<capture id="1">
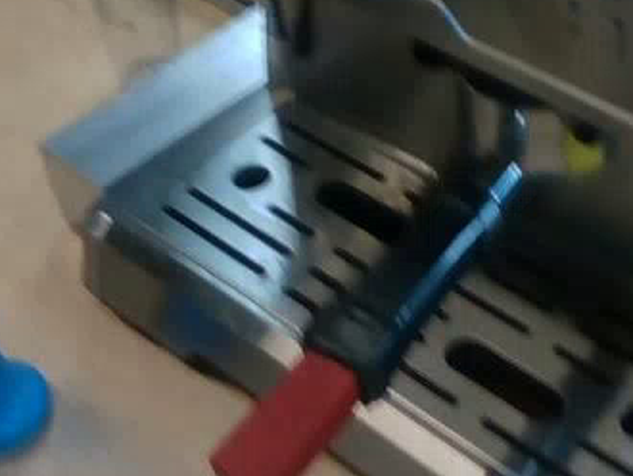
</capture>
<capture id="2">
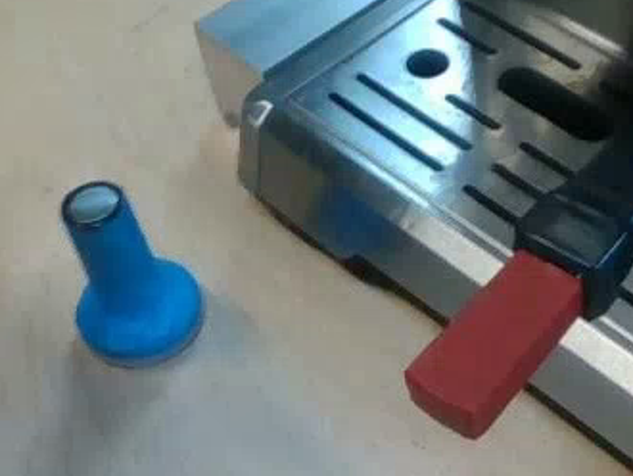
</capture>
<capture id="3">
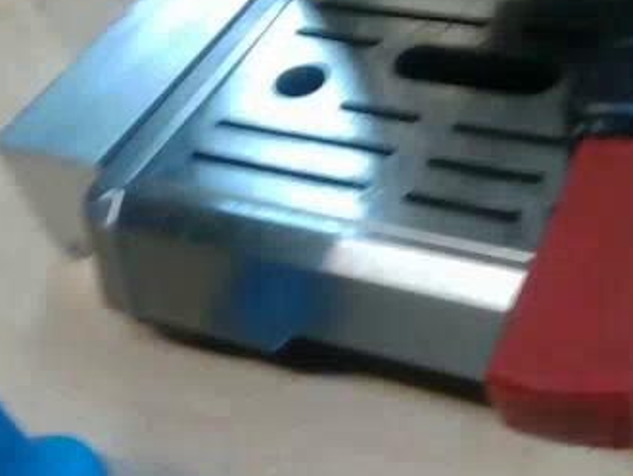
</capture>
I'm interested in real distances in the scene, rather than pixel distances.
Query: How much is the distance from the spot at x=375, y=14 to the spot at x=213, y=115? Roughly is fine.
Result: 66 millimetres
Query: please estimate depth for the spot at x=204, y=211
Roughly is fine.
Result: 356 millimetres
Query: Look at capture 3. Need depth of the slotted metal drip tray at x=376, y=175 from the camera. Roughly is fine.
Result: 343 millimetres
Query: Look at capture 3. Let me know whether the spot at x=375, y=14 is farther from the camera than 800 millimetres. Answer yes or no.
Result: No
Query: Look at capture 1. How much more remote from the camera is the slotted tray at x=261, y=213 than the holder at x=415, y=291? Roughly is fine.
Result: 181 millimetres
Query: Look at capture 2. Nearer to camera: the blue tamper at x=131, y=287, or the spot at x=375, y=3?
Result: The blue tamper at x=131, y=287
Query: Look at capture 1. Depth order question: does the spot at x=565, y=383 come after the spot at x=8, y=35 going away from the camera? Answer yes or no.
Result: No
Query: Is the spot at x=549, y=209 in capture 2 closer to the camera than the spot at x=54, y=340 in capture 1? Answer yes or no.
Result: Yes
